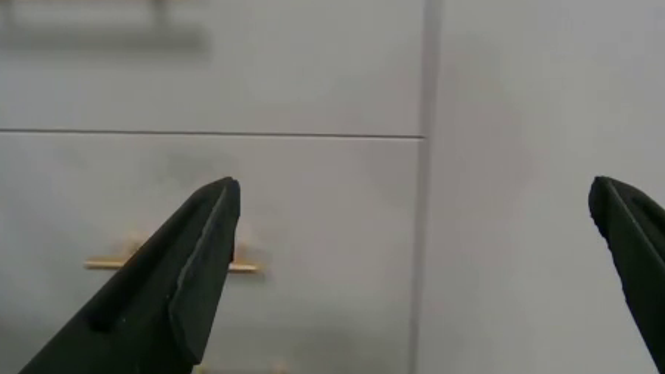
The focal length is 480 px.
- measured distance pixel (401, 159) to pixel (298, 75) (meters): 0.087
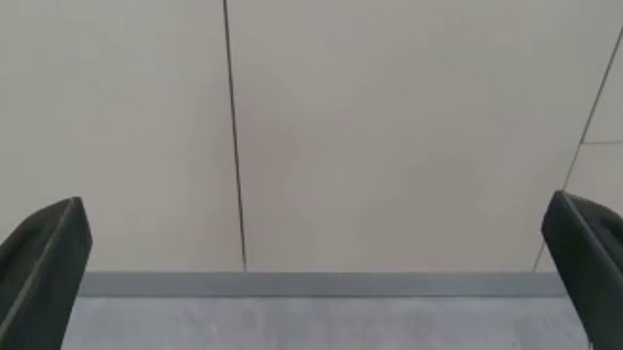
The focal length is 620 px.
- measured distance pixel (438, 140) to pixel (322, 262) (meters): 0.249
